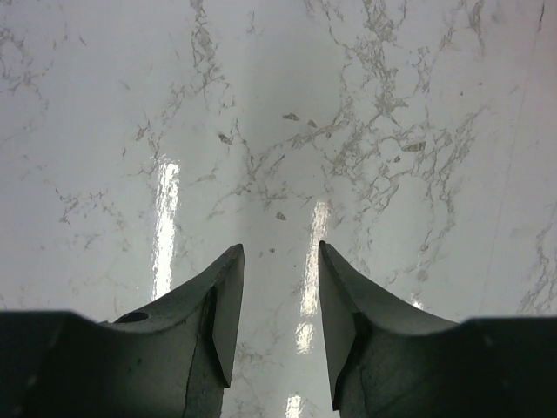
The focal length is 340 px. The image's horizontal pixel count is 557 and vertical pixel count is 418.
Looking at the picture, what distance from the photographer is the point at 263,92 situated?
30.3 cm

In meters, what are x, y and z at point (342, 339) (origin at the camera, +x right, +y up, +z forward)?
(0.016, -0.034, 0.090)

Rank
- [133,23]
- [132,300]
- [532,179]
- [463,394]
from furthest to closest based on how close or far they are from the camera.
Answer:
1. [532,179]
2. [132,300]
3. [133,23]
4. [463,394]

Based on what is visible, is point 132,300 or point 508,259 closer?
point 132,300

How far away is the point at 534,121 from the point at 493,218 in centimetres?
10.9

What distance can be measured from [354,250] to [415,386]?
29.7 centimetres

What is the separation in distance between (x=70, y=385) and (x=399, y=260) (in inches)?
13.68

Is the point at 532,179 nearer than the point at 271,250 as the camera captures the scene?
No

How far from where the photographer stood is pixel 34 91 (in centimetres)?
27.1

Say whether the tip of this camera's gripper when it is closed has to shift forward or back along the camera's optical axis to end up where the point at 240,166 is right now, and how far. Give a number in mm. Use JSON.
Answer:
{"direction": "forward", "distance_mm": 160}

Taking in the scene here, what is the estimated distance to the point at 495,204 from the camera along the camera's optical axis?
360 millimetres

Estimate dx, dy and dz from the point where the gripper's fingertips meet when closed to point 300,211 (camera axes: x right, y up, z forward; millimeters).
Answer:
(18, 18, 175)

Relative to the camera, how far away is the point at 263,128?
307 millimetres

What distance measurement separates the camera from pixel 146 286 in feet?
1.02

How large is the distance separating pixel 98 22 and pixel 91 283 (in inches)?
8.66

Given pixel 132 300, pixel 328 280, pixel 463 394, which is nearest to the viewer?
pixel 463 394

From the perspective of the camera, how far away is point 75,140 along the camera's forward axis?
28.2 centimetres

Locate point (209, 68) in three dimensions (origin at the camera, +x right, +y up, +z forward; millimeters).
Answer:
(-64, 122, 292)

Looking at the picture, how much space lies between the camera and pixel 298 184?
320 millimetres

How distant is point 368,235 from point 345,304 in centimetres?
26.5

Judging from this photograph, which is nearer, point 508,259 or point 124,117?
point 124,117

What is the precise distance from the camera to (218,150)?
0.995ft

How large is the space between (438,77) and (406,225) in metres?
0.15

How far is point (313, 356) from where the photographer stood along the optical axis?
0.35 metres

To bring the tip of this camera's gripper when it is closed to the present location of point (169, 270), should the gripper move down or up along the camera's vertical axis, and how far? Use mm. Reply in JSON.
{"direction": "down", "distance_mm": 36}

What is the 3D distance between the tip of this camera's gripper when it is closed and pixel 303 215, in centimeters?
17.8

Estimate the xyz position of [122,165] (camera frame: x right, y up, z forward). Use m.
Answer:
(-0.138, 0.039, 0.291)
